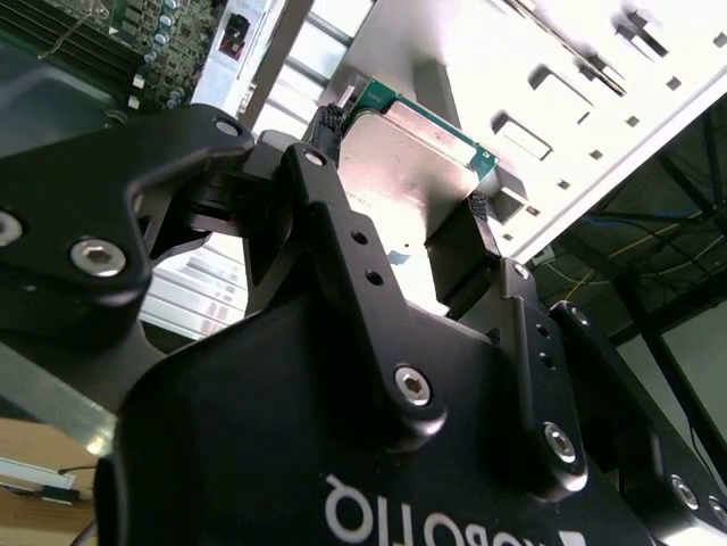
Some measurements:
quick q: point (448,441) farther from cam than point (464,291)? No.
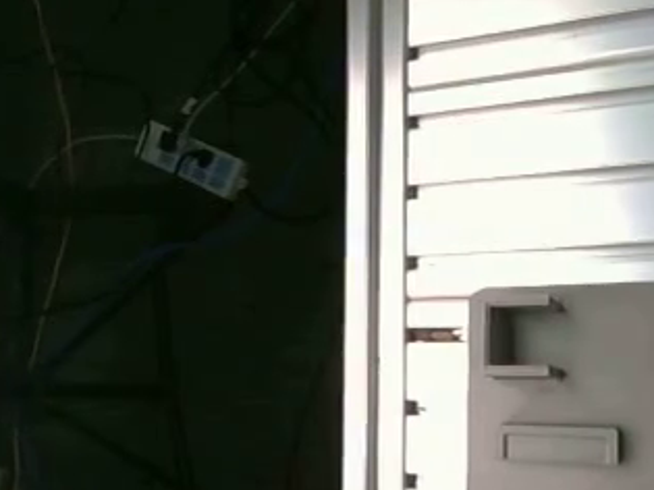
quick q: point (281,343) farther from cam than point (495,258)? Yes.
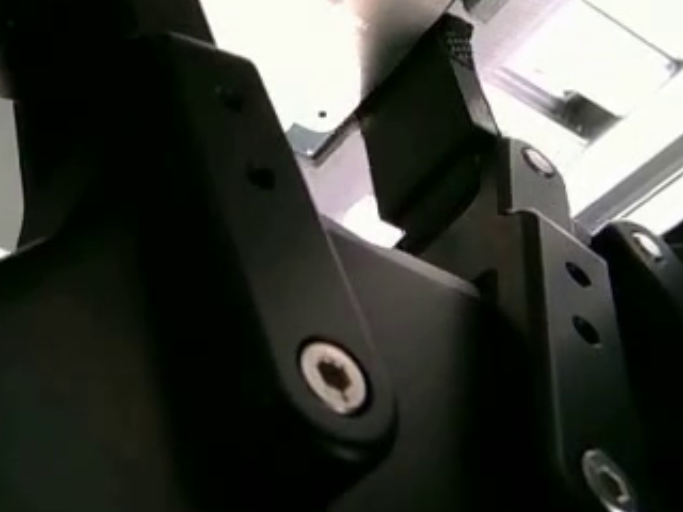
quick q: point (161,453) farther from cam than point (620,402)? No.
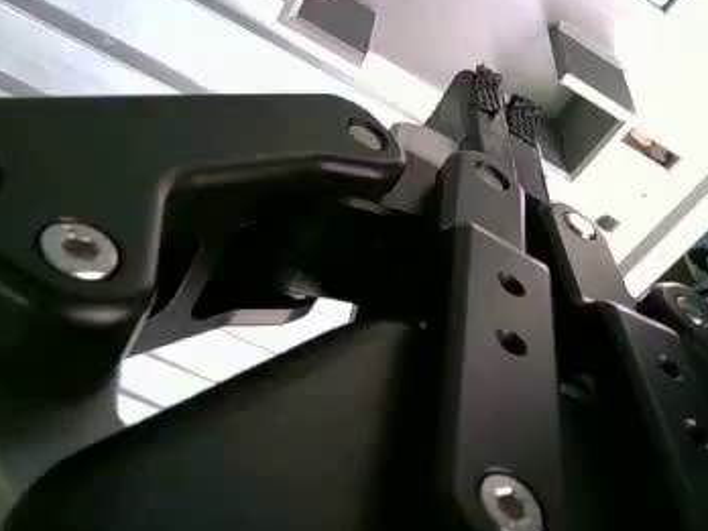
quick q: point (338,33) farther from cam than point (668,326)? Yes.
